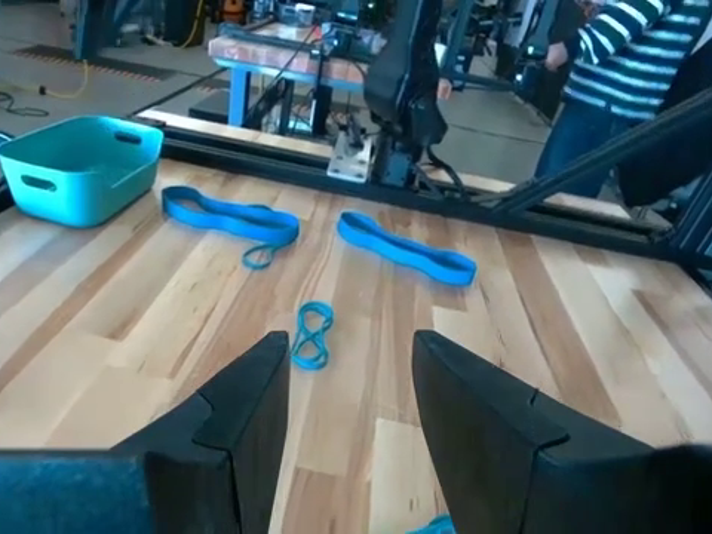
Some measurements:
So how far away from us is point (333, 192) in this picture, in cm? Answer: 60.3 cm
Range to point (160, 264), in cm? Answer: 40.0 cm
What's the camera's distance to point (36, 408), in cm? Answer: 25.7 cm
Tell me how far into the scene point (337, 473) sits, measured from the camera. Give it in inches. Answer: 10.5 in
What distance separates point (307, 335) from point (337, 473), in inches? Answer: 4.5 in
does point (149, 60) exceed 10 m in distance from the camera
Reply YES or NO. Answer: NO
